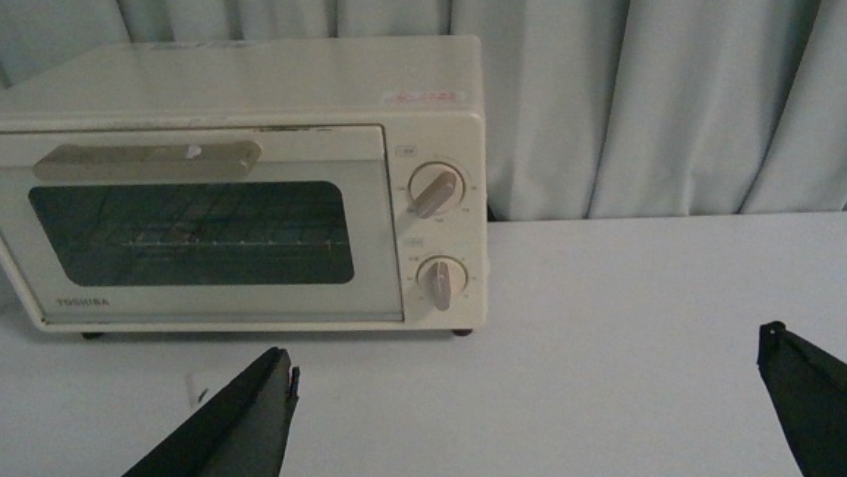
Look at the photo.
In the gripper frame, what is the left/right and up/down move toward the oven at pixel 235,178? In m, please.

Left 0.14 metres and down 0.08 metres

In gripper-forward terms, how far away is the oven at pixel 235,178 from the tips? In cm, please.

24 centimetres

